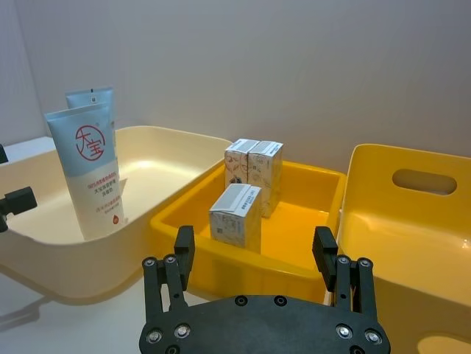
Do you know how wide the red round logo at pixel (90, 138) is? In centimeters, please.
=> Approximately 3.1cm.
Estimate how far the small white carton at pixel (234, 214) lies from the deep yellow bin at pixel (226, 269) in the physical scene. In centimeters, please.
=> Approximately 5.6cm.
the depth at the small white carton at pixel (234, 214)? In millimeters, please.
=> Approximately 259mm.
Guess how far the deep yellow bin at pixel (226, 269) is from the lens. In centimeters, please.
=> Approximately 27.3cm.
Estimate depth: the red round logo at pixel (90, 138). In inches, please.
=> Approximately 12.2in.
